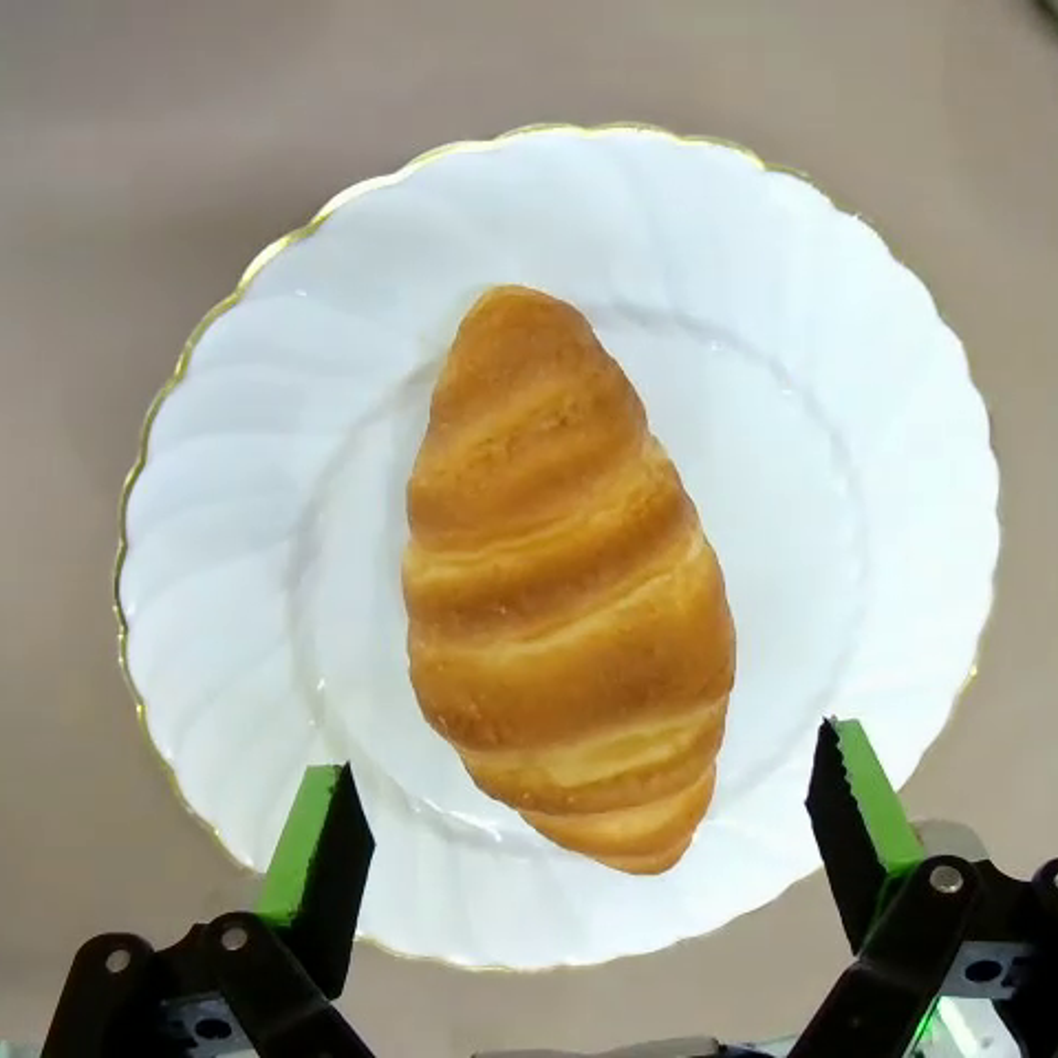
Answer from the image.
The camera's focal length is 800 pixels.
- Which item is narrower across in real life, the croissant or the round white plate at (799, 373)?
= croissant
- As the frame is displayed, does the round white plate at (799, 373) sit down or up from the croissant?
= up
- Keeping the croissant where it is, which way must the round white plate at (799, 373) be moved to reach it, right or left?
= left
